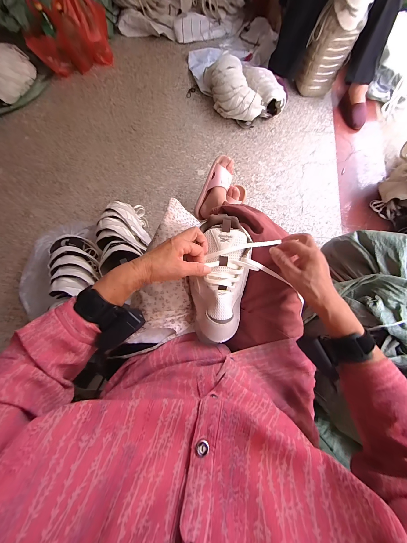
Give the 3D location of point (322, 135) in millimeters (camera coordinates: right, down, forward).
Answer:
(597, -689, 1005)

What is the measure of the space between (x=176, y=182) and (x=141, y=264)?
787mm

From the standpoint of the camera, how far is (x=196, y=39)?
1184 millimetres

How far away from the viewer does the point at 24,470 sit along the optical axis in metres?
0.173

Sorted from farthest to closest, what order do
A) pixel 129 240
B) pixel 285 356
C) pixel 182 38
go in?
pixel 182 38, pixel 129 240, pixel 285 356

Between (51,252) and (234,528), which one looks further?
(51,252)

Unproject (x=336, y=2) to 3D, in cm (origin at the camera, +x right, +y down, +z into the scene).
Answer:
(50.2, -101.7, 73.0)

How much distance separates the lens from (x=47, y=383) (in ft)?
0.908

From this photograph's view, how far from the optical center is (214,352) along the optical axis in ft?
1.201

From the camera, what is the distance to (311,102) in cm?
105.6

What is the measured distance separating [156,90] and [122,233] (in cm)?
92.9

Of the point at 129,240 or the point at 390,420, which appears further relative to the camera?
the point at 129,240

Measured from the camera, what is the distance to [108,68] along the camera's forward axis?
3.864 ft

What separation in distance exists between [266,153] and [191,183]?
39.9 centimetres

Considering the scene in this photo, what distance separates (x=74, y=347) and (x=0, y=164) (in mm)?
1247

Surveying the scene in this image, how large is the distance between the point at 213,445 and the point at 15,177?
4.438ft

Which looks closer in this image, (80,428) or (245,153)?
(80,428)

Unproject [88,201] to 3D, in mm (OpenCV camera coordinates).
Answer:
(-545, -336, 984)

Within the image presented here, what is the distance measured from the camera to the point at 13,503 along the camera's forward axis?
15.9cm

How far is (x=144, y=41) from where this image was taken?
123.6 cm

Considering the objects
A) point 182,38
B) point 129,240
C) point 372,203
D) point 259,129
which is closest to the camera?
point 129,240

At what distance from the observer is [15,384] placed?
24.8cm

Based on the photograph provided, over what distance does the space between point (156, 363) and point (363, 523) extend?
281 mm
